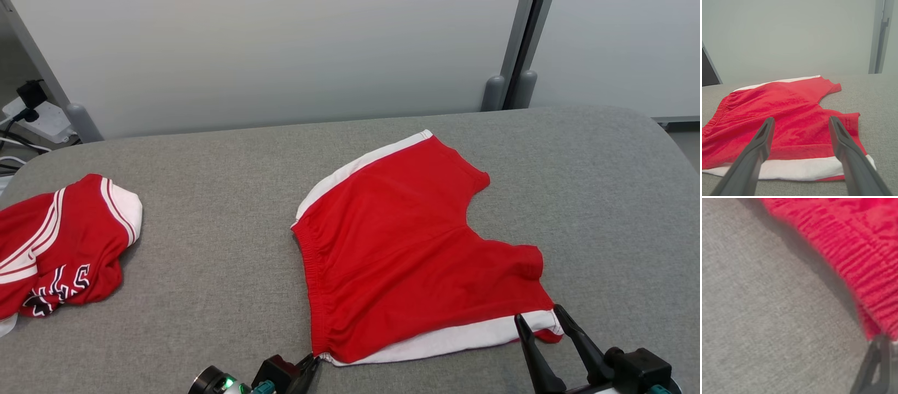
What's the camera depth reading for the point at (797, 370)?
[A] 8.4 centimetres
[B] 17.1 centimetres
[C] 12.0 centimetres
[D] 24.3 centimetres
C
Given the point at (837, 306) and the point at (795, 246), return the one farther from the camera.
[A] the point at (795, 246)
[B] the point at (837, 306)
A
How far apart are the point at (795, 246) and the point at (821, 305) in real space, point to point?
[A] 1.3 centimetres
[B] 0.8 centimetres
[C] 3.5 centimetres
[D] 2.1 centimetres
C
